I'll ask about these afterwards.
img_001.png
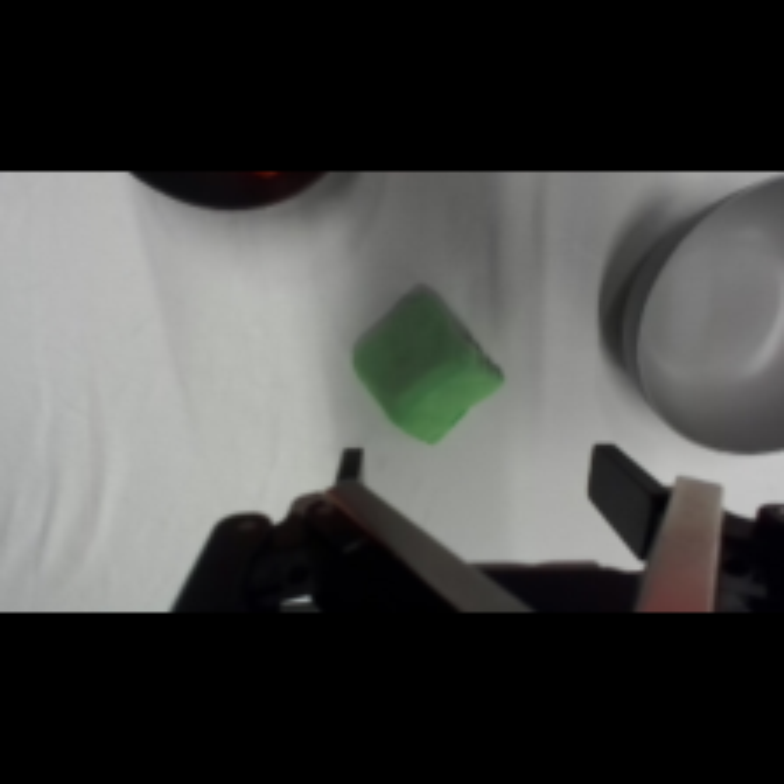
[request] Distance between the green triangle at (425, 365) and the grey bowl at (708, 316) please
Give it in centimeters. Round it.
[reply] Straight line: 22 cm.
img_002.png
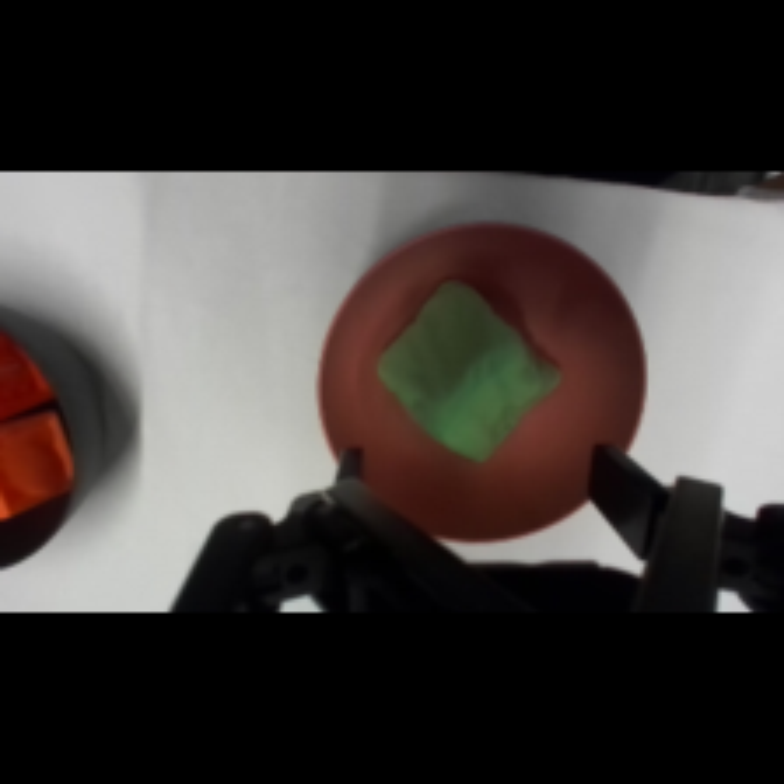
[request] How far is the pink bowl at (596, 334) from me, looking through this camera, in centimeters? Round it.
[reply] That's 24 cm.
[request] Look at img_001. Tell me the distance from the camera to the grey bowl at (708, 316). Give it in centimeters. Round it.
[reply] That's 31 cm.
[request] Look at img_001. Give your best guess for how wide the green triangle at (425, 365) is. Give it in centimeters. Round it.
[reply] 8 cm wide.
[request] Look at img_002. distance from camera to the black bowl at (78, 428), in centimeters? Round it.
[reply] Its depth is about 25 cm.
